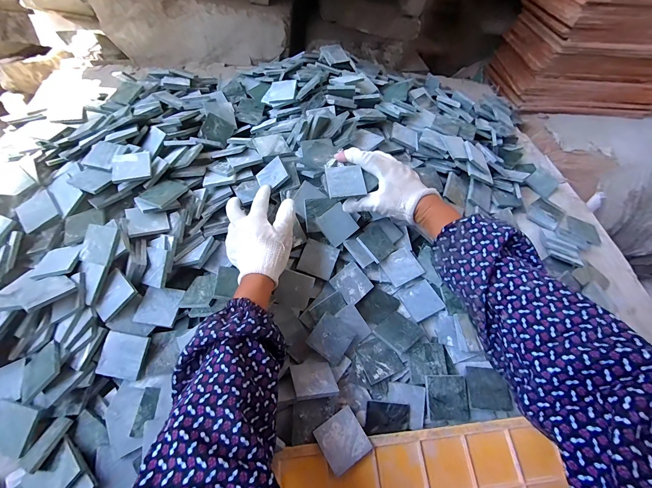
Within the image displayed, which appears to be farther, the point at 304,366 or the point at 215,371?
the point at 304,366

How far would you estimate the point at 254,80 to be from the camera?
636 mm

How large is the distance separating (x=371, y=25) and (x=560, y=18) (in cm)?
43.7

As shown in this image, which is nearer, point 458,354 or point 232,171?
point 458,354

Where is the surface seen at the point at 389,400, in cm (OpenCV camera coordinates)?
(7.8, 19.2, 35.4)

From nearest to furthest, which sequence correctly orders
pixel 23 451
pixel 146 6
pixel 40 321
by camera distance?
pixel 23 451 < pixel 40 321 < pixel 146 6

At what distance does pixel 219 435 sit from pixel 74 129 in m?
0.576

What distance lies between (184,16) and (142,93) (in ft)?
0.999

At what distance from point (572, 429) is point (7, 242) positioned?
0.663 meters

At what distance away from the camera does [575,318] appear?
0.830ft

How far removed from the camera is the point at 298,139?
17.95 inches

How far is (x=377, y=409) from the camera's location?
0.342 metres

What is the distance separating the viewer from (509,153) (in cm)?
60.1

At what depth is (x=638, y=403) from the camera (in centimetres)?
19.0

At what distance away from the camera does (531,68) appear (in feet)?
2.401

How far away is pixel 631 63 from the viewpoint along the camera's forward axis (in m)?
0.703

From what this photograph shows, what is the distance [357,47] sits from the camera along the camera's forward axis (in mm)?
807

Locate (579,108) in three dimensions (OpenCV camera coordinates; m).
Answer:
(0.676, -0.361, 0.773)

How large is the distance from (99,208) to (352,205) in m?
0.362

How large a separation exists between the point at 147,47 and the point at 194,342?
839 mm

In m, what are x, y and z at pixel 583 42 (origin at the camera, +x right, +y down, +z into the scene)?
(0.581, -0.455, 0.655)

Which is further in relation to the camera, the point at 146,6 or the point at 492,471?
the point at 146,6

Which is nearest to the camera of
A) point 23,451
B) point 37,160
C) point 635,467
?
point 635,467
